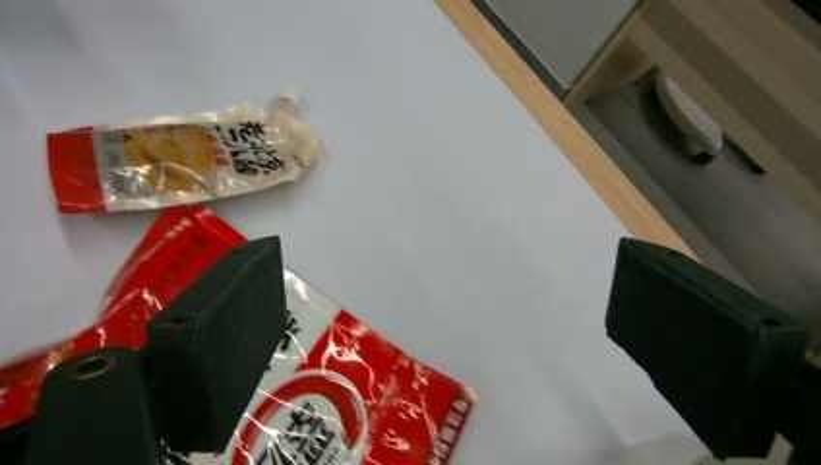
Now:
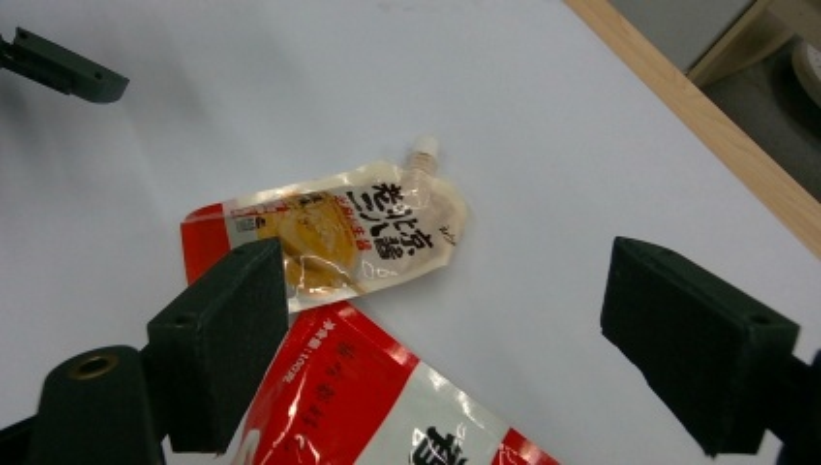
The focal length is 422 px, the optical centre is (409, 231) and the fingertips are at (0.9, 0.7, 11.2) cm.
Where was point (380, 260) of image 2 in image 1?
[236, 174]
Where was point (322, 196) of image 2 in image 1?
[190, 126]
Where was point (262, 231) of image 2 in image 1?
[128, 144]
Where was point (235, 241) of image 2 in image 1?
[100, 151]
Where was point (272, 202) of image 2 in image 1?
[141, 126]
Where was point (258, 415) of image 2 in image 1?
[115, 284]
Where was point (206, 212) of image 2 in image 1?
[75, 130]
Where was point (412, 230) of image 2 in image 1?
[270, 157]
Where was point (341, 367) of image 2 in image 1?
[193, 252]
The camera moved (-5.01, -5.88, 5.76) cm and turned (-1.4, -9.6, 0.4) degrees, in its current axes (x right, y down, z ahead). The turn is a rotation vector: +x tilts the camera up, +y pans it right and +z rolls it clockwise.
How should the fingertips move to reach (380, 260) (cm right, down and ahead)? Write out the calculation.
In image 1: (236, 174)
Lens distortion: small
Corrected for the turn = (236, 174) rotated by (1.4, 9.6, -0.4) degrees = (313, 168)
Disparity in y = 168 − 260 = -92 px
Pixels from centre = 168 − 231 = -63 px
Depth = (focal length × move down − pixels from centre × move ahead) ÷ disparity = (422 × (-5.88) − (-63) × 5.76) ÷ (-92) = (-2481.36 − (-362.88)) ÷ (-92) = -2118.48 ÷ (-92) = 23.0 cm
Right of the camera = (x − centre x) × depth ÷ focal length = (380 − 409) × 23.0 ÷ 422 = -1.6 cm
Down from the camera = (y − centre y) × depth ÷ focal length = (260 − 231) × 23.0 ÷ 422 = 1.6 cm
Offset = (right, down, depth) − fingertips = (-1.6, 1.6, 23.0) − (0.9, 0.7, 11.2) = (-2.5, 0.9, 11.8) cm
Between the fingers? no
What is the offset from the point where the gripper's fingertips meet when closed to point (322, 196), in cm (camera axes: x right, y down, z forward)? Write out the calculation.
In image 1: (190, 126)
Lens distortion: small
Corrected for the turn = (190, 126) rotated by (1.4, 9.6, -0.4) degrees = (272, 124)
Disparity in y = 124 − 196 = -72 px
Pixels from centre = 124 − 231 = -107 px
Depth = (focal length × move down − pixels from centre × move ahead) ÷ disparity = (422 × (-5.88) − (-107) × 5.76) ÷ (-72) = (-2481.36 − (-616.32)) ÷ (-72) = -1865.04 ÷ (-72) = 25.9 cm
Right of the camera = (x − centre x) × depth ÷ focal length = (322 − 409) × 25.9 ÷ 422 = -5.3 cm
Down from the camera = (y − centre y) × depth ÷ focal length = (196 − 231) × 25.9 ÷ 422 = -2.1 cm
Offset = (right, down, depth) − fingertips = (-5.3, -2.1, 25.9) − (0.9, 0.7, 11.2) = (-6.2, -2.8, 14.7) cm
Between the fingers? no
